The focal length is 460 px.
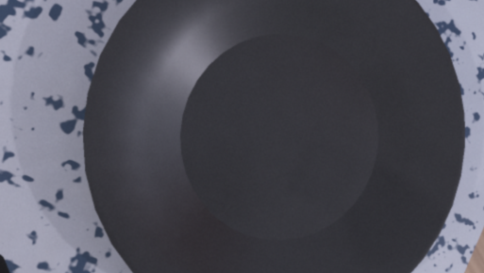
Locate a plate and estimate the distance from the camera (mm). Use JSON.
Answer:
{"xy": [274, 135], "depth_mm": 217}

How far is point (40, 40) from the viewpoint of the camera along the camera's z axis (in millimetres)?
199

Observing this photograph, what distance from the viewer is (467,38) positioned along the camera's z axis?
0.242m

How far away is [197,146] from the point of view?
0.210 meters

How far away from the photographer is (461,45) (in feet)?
0.793

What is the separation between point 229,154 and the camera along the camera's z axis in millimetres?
213

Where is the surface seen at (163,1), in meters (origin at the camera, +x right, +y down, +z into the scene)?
(-0.031, -0.054, 0.189)

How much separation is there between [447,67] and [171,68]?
5.11 inches

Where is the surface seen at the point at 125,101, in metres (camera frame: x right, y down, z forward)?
(-0.047, -0.014, 0.191)

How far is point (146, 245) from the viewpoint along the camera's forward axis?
0.193m

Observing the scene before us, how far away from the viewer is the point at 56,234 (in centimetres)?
20.4

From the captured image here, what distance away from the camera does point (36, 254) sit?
0.663 feet
